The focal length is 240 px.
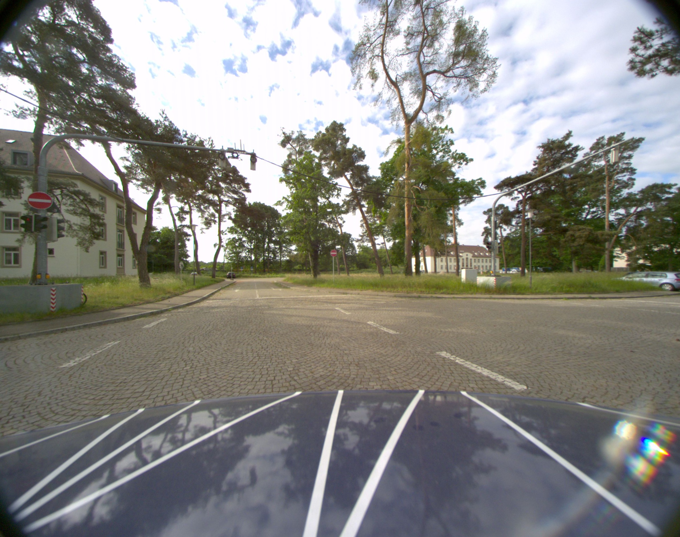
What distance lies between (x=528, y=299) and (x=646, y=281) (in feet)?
45.2

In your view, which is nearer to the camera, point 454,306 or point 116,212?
point 454,306

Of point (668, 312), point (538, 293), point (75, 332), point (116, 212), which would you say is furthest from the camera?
point (116, 212)

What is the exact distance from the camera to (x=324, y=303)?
12515mm

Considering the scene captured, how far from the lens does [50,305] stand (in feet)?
25.7

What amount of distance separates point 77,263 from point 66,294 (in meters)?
25.9

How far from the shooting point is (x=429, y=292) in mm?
16044

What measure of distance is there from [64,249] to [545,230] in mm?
54081

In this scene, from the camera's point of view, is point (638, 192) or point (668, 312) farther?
point (638, 192)

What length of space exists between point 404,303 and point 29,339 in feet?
42.7

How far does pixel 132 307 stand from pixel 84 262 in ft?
82.6

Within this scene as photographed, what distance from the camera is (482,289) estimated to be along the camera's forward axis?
15.6 metres

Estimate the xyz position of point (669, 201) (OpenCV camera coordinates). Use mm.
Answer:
(65009, -13846, 47255)

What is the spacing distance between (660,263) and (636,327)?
300 ft

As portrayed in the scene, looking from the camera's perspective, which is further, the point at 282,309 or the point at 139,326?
the point at 282,309

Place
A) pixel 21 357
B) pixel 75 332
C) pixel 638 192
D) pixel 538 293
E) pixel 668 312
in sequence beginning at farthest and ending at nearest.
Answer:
pixel 638 192 > pixel 538 293 > pixel 668 312 > pixel 75 332 > pixel 21 357

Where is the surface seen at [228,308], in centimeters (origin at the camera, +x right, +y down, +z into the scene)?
(-513, 170, 1083)

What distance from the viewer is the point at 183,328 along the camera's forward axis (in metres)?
7.01

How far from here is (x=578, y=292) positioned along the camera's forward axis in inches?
601

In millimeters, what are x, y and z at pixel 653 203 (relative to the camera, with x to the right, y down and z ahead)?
(62924, -13659, 48136)

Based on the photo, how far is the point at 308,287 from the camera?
23.1 m

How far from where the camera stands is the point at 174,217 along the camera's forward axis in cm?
2672

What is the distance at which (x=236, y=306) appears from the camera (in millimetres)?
11508
